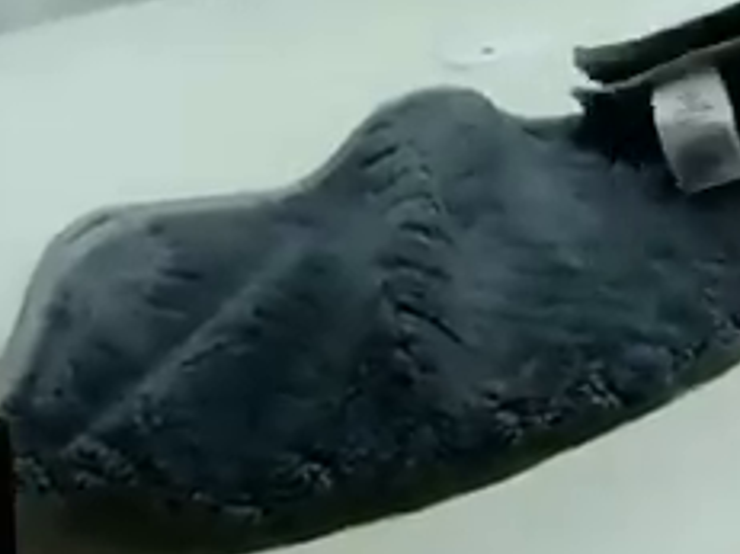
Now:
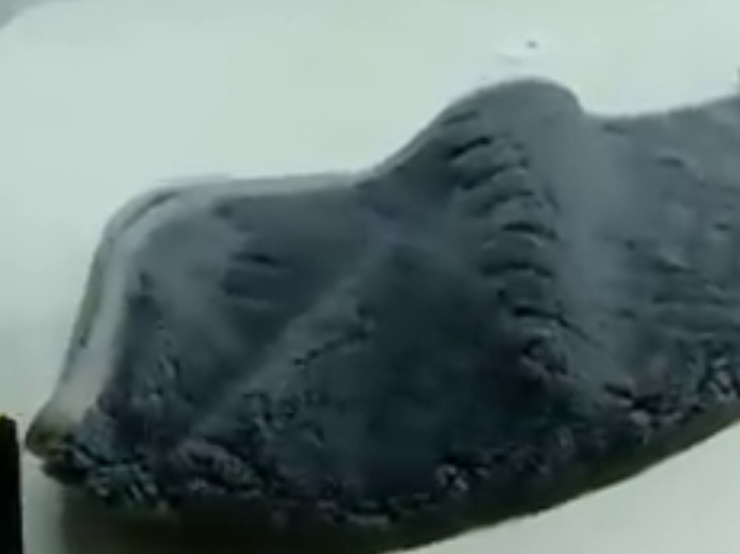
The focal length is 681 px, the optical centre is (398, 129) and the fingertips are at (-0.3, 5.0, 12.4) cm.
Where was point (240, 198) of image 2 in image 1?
[172, 217]
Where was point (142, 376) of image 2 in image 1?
[45, 379]
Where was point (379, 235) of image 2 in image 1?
[290, 243]
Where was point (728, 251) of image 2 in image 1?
[630, 252]
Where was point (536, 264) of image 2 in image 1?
[425, 264]
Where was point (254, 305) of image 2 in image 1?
[173, 316]
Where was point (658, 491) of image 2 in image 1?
[552, 492]
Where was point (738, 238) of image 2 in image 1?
[643, 239]
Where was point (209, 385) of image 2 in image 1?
[102, 387]
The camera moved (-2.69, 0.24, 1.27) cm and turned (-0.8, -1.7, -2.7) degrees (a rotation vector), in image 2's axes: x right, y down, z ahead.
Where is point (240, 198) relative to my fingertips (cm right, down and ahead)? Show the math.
In image 1: (172, 217)
Lens distortion: too large to triangulate
Depth by eye ≈ 26.9 cm
Right of the camera ≈ -6.4 cm
Down from the camera ≈ 2.8 cm
From the fingertips = (right, down, depth) − fingertips = (-6.4, 2.8, 26.9) − (-0.3, 5.0, 12.4) = (-6.1, -2.2, 14.5) cm
Between the fingers? no
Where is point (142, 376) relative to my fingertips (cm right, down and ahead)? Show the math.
In image 1: (45, 379)
Lens distortion: too large to triangulate
Depth by eye ≈ 14.3 cm
Right of the camera ≈ -6.0 cm
Down from the camera ≈ 5.7 cm
From the fingertips = (right, down, depth) − fingertips = (-6.0, 5.7, 14.3) − (-0.3, 5.0, 12.4) = (-5.7, 0.7, 1.9) cm
Between the fingers? no
